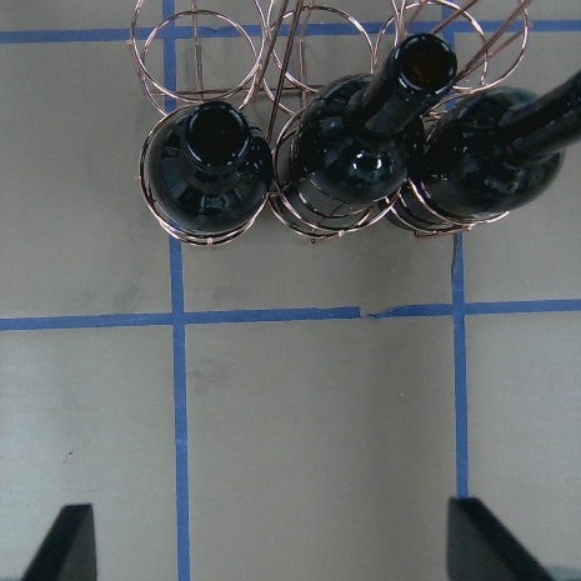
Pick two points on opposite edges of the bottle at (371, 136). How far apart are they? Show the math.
Physical span ≈ 6.3 cm
Edges: (312, 102), (409, 158)
Span in the image = √((409 - 312)² + (158 - 102)²) = 112 px
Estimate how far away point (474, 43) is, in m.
0.49
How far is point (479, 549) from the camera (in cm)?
12.6
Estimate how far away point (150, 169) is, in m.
0.34
